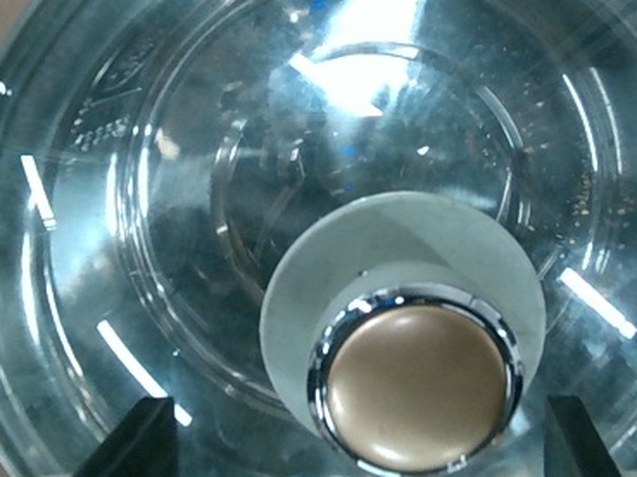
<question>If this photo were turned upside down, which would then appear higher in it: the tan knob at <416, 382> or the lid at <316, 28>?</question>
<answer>the tan knob</answer>
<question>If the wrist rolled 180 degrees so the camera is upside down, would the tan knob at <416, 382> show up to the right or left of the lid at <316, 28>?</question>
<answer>left</answer>
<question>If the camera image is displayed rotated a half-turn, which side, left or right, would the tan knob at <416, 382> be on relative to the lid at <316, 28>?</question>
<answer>left</answer>
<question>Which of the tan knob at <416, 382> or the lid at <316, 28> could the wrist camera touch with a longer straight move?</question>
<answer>the lid</answer>
